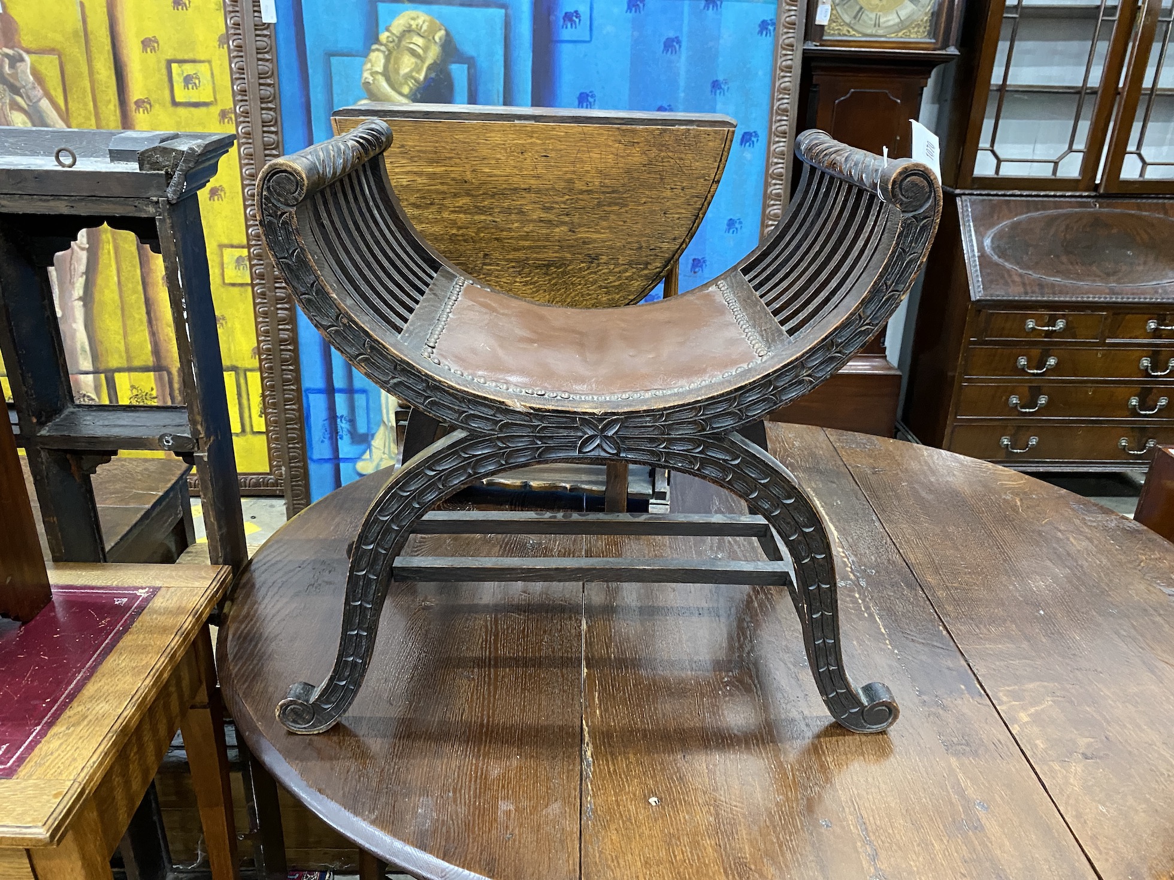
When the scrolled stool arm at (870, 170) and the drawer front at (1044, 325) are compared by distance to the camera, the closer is the scrolled stool arm.
